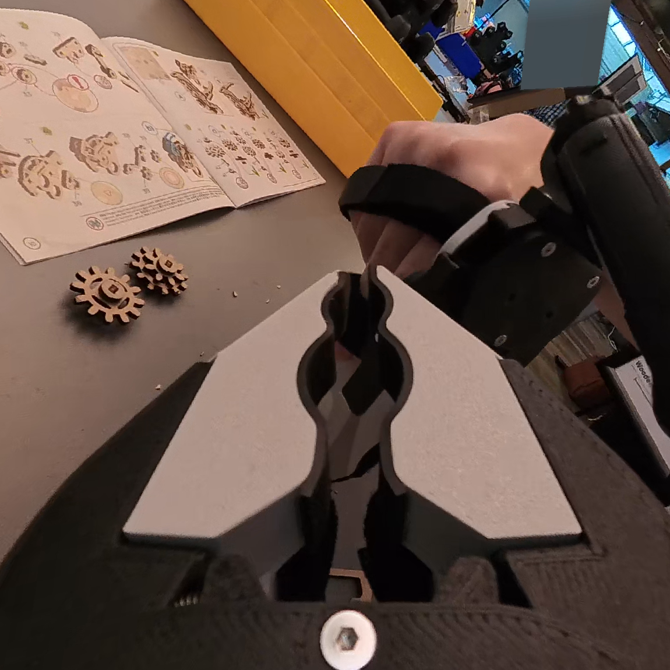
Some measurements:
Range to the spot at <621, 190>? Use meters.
0.132 meters

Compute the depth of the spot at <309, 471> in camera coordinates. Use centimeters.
7.5 centimeters

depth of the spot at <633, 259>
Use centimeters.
12.6 centimeters

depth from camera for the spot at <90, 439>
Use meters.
0.182 meters

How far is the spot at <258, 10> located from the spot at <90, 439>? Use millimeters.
415 millimeters

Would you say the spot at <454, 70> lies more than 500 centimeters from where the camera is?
no

